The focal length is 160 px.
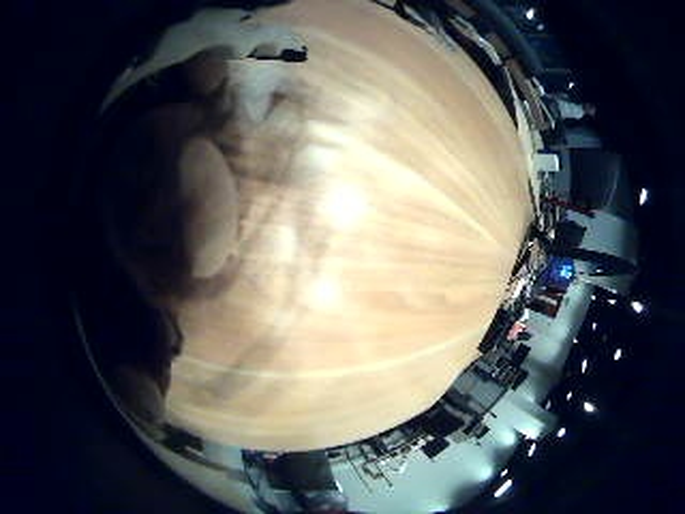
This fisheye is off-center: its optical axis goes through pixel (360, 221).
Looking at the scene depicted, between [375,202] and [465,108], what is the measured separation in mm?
155

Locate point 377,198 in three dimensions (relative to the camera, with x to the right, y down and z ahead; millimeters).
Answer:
(11, -23, 95)

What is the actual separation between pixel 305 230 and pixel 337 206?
21 millimetres

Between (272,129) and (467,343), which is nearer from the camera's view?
(272,129)

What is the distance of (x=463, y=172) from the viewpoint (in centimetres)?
12.8

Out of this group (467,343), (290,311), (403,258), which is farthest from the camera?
(467,343)

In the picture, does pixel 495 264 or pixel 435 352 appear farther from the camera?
pixel 495 264

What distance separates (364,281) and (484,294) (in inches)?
9.17

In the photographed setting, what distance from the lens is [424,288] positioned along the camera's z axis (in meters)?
0.131

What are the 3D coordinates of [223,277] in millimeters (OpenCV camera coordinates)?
(-71, 22, 67)

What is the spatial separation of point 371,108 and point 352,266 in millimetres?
99

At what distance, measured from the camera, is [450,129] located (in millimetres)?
113

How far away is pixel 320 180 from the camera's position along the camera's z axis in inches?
3.13

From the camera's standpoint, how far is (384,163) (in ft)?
0.304

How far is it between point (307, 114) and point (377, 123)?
0.043 meters

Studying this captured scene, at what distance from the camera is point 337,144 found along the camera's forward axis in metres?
0.079

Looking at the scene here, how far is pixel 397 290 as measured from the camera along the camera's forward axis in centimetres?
11.6

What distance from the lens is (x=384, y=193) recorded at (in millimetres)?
97

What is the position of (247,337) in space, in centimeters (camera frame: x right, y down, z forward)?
(-7.0, 6.3, 7.6)

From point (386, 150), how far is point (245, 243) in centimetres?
9.5

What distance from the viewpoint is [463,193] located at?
0.132m

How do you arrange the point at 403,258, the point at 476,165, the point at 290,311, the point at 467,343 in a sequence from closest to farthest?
the point at 290,311, the point at 403,258, the point at 476,165, the point at 467,343

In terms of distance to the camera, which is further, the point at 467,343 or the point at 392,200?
the point at 467,343
